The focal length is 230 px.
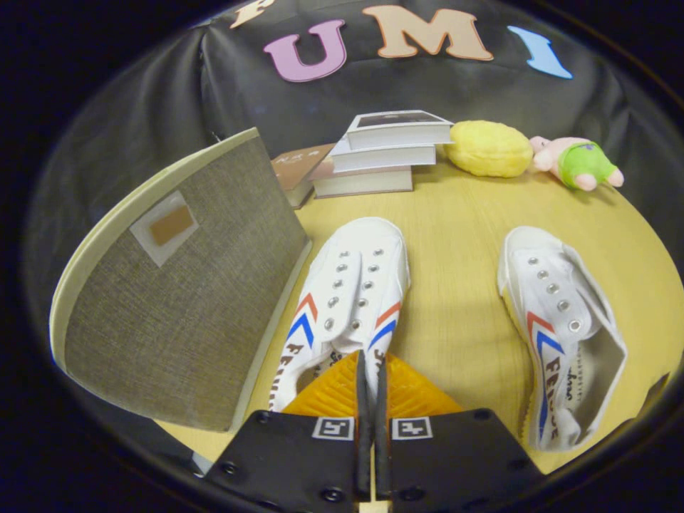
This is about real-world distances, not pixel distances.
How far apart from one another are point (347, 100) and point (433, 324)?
0.81 metres

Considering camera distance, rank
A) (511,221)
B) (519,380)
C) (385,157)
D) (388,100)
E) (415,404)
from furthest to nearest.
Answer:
(388,100) → (385,157) → (511,221) → (519,380) → (415,404)

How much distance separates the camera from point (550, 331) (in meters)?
0.10

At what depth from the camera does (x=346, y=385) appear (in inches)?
4.06

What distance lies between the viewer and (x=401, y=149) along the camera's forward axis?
316mm

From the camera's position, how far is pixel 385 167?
0.34m

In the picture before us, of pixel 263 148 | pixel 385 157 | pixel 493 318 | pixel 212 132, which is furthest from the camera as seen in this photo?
pixel 212 132

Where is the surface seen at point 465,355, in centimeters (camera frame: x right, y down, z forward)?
(9.5, 9.0, 14.9)

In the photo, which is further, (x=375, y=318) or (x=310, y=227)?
(x=310, y=227)

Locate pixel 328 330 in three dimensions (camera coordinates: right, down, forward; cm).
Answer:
(-1.0, 5.3, 14.0)

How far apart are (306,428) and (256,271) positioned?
158 millimetres

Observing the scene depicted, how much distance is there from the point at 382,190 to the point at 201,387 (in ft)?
1.21

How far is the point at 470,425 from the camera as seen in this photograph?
5.2 cm

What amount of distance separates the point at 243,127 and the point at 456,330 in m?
1.02

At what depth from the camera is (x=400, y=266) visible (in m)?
0.17

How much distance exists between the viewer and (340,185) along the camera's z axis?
0.36 metres

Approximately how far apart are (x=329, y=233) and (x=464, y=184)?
0.25m

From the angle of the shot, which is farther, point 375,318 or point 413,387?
point 375,318

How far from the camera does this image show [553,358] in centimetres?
8.1

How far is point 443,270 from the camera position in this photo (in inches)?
8.65

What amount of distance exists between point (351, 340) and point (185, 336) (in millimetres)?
113

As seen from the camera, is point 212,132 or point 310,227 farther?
point 212,132

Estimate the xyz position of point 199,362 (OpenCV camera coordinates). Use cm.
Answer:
(-10.4, 8.2, 12.5)
